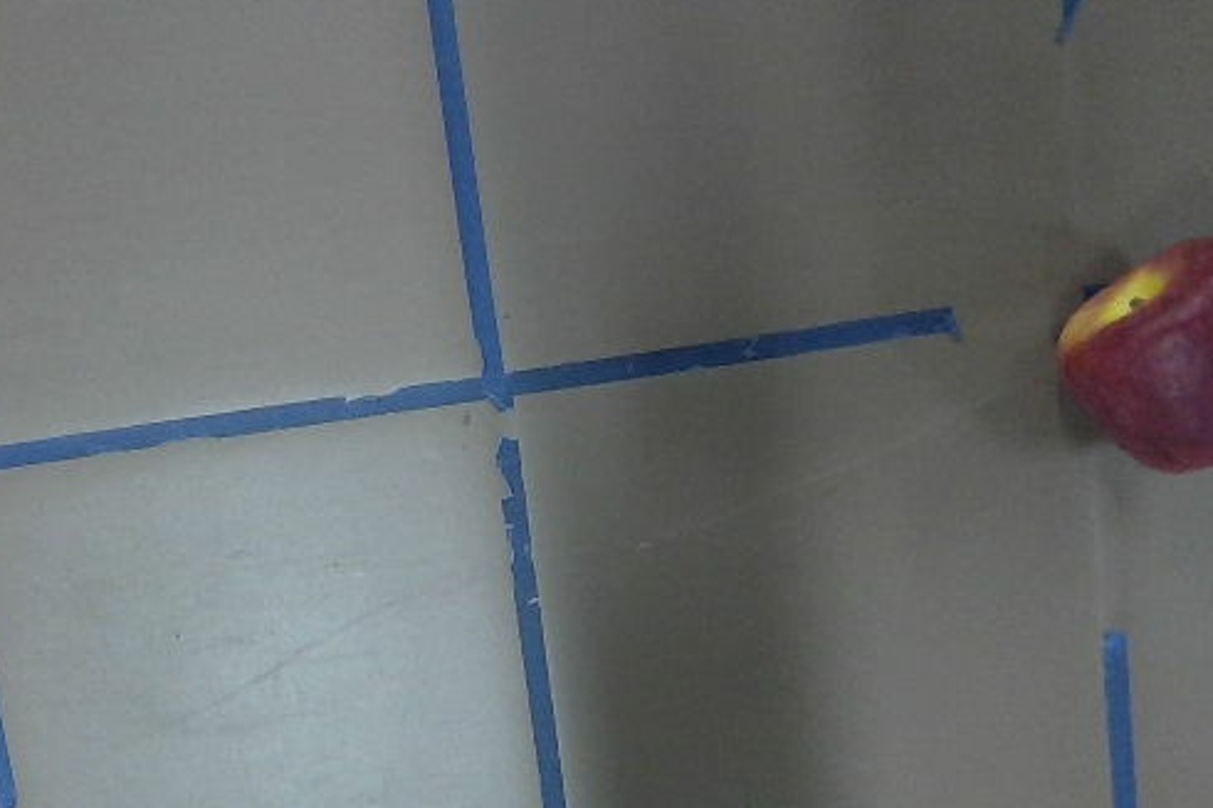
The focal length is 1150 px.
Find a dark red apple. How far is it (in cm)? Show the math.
Pixel: (1147, 349)
Edges: (1145, 263), (1145, 463)
Apparent span = 463 - 263 = 200 px
True span ~ 7.4 cm
Distance from the camera = focal length * true span / apparent span = 1150 * 7.4 / 200 = 42.5 cm
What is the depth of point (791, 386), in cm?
46.5
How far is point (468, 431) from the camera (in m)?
0.474
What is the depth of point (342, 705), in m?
0.494
